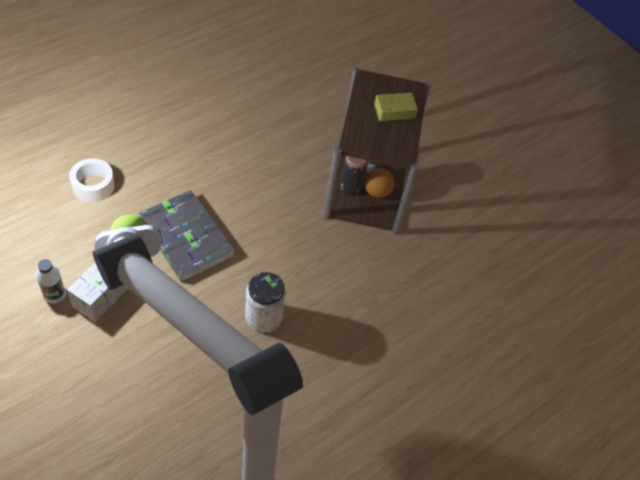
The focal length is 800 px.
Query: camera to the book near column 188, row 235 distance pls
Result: 1.97 m.
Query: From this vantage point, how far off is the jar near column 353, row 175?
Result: 2.04 m.
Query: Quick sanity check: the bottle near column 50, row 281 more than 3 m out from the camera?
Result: No.
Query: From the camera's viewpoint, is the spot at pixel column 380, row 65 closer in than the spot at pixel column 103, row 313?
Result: No.
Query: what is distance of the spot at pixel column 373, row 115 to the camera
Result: 1.94 m.
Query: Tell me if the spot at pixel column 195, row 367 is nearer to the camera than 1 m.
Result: No.
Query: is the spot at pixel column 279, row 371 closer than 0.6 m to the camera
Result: No.
